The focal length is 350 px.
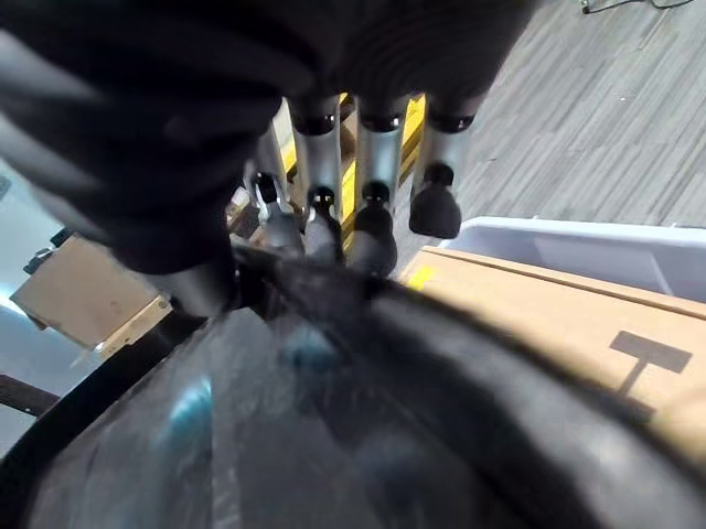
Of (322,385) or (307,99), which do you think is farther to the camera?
(307,99)

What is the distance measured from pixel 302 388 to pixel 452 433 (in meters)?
0.039

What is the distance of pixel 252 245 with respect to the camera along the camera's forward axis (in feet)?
0.388

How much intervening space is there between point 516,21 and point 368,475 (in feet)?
0.357

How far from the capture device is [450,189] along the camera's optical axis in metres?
0.145

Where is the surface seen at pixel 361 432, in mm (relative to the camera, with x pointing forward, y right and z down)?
(84, 6, 36)

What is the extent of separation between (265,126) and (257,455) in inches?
3.20

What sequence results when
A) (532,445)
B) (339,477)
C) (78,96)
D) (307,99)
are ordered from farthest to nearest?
(307,99) → (339,477) → (532,445) → (78,96)

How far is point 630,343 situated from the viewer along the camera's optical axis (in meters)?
0.241

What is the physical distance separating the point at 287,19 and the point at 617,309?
0.311m

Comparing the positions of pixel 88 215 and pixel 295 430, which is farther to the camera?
pixel 295 430

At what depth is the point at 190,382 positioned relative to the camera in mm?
131

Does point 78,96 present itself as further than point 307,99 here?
No

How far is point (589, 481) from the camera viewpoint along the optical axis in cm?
6.3

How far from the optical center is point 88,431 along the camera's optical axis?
175 millimetres

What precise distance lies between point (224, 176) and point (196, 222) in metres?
0.010

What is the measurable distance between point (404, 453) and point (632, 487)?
0.044m

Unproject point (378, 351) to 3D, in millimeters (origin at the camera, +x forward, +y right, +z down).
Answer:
(90, 11, 18)

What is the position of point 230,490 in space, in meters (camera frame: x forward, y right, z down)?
(0.095, -0.029, 0.057)

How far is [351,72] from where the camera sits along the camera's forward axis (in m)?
0.070

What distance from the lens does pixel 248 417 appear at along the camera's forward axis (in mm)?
103

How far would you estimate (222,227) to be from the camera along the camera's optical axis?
0.074 meters

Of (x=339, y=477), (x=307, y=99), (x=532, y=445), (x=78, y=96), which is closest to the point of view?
(x=78, y=96)
